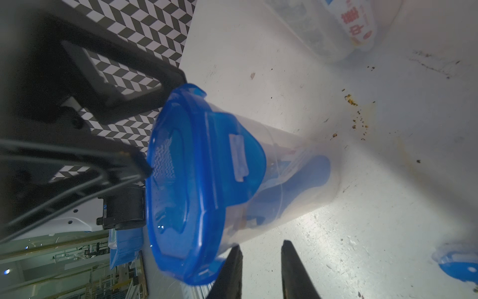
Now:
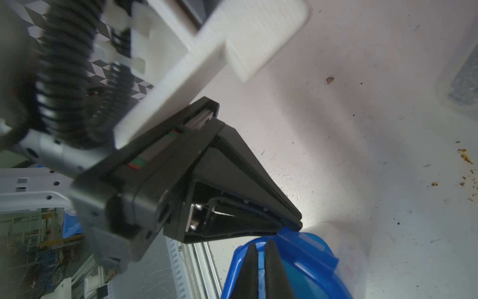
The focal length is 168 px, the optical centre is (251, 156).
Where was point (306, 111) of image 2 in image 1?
[242, 107]
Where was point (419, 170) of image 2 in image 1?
[321, 126]
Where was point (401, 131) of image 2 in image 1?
[303, 97]
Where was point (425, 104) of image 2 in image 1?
[315, 67]
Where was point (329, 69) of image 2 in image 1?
[251, 67]
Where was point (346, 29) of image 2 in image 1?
[257, 30]
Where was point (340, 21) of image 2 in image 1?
[253, 26]
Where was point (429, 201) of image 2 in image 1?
[334, 152]
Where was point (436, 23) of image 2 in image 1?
out of view
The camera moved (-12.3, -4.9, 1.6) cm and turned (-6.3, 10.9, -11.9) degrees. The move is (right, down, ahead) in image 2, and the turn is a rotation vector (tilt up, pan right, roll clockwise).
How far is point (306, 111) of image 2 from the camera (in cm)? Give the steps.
In image 1: (242, 107)
Lens distortion: small
Corrected for the turn = (242, 107) rotated by (6.3, -10.9, 11.9) degrees = (222, 81)
Parallax in x = 222 − 306 = -84 px
Pixels from centre = 222 − 251 = -29 px
Depth = (focal length × move right − pixels from centre × move ahead) / parallax = (168 × (-12.3) − (-29) × 1.6) / (-84) = (-2066.4 − (-46.4)) / (-84) = -2020 / (-84) = 24.0 cm
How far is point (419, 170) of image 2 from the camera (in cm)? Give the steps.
In image 1: (321, 126)
Lens distortion: small
Corrected for the turn = (321, 126) rotated by (6.3, -10.9, 11.9) degrees = (293, 120)
Parallax in x = 293 − 419 = -126 px
Pixels from centre = 293 − 251 = 42 px
Depth = (focal length × move right − pixels from centre × move ahead) / parallax = (168 × (-12.3) − 42 × 1.6) / (-126) = (-2066.4 − 67.2) / (-126) = -2133.6 / (-126) = 16.9 cm
